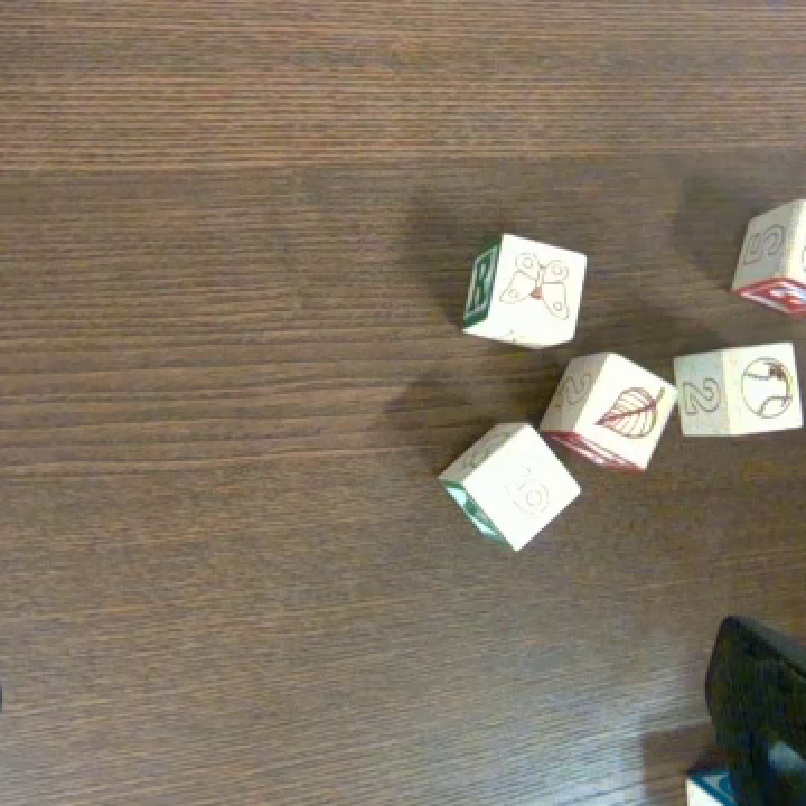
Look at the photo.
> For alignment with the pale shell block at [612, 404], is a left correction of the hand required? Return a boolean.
false
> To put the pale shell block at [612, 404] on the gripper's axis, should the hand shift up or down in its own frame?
down
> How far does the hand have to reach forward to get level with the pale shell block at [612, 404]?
14.7 cm
